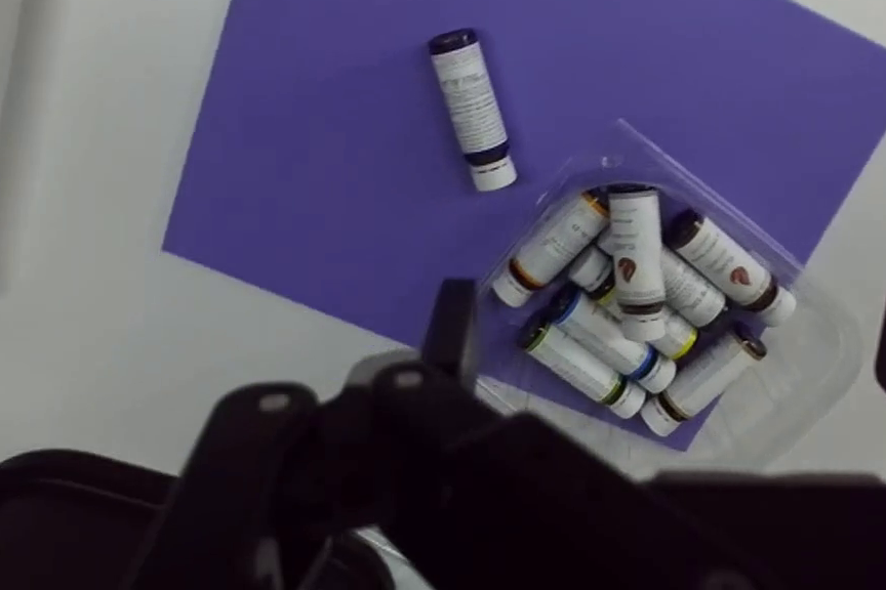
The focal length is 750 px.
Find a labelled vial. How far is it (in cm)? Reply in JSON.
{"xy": [453, 46], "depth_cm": 35.1}
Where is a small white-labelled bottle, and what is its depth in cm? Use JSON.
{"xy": [554, 348], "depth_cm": 40.8}
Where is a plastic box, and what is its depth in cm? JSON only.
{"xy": [791, 387], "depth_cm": 44.4}
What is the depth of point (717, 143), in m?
0.389
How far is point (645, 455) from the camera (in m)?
0.463
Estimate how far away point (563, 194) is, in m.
0.399
